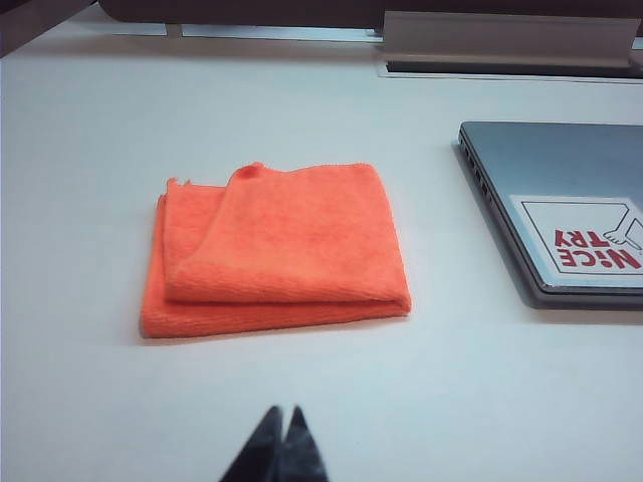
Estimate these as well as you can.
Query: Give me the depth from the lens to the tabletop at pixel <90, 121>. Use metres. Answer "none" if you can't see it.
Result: 0.47
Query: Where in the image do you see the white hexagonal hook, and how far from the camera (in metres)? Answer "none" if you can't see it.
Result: none
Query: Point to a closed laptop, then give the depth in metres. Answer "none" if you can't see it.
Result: <562, 207>, 0.33 m
